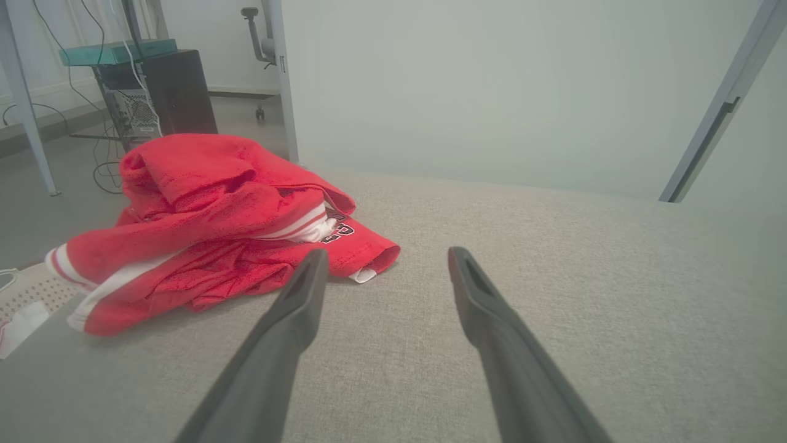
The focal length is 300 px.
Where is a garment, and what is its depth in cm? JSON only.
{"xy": [209, 227], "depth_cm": 21.6}
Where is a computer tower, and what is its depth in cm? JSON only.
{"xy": [160, 93], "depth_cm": 118.3}
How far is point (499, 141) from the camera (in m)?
0.749
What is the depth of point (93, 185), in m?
1.284
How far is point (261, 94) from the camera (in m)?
2.840
